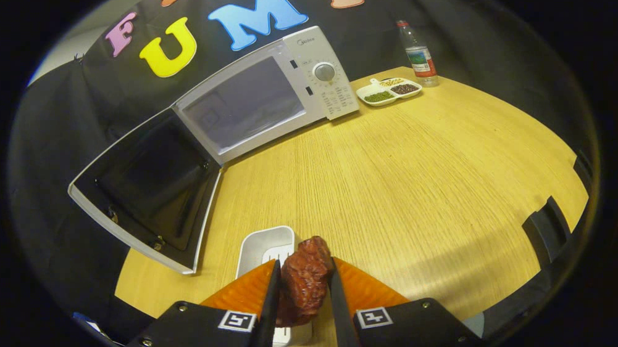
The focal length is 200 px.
the white rectangular dish at (265, 246) observed depth: 23.9 centimetres
the round knob at (325, 72) depth (from camera): 34.6 centimetres
the white rectangular dish at (265, 246) ↔ the white microwave at (272, 94) distance: 35.3 centimetres
the round wooden table at (426, 180) observed depth: 22.4 centimetres
